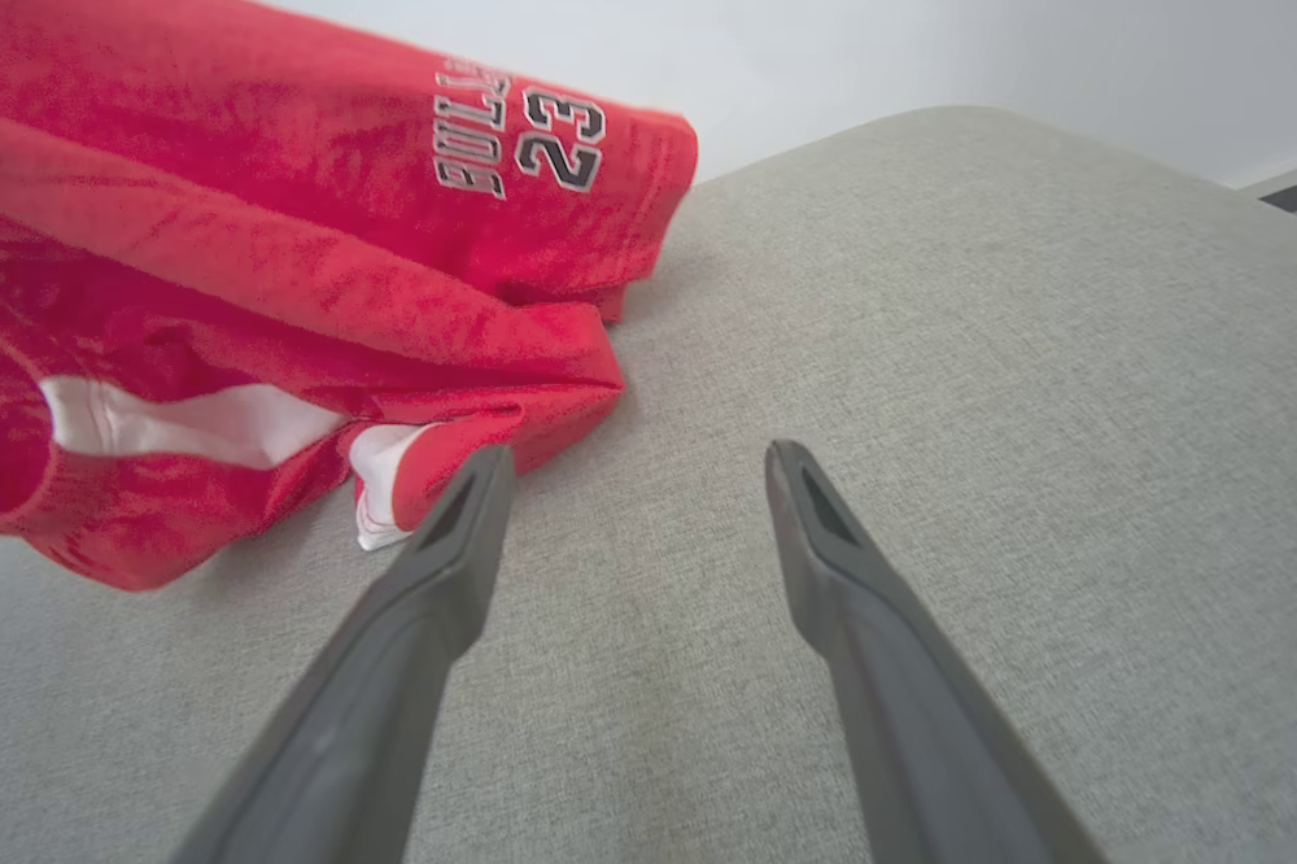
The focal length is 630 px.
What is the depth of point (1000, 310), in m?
0.246
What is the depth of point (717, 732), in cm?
16.8
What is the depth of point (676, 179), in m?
0.259
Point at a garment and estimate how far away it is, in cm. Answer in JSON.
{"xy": [222, 267], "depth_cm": 17.6}
